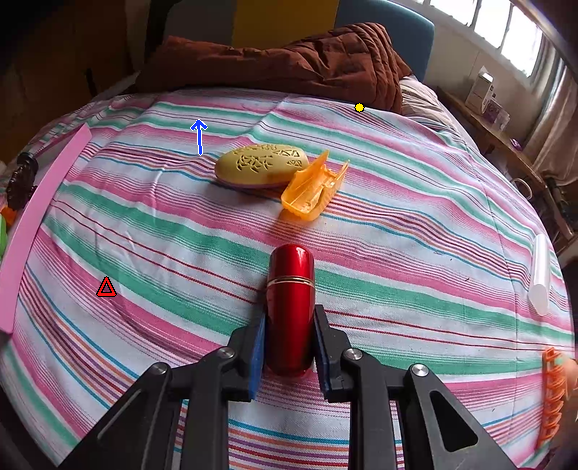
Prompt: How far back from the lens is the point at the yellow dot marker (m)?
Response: 0.262

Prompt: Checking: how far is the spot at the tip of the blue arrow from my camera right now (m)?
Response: 0.222

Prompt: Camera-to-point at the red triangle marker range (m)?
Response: 0.113

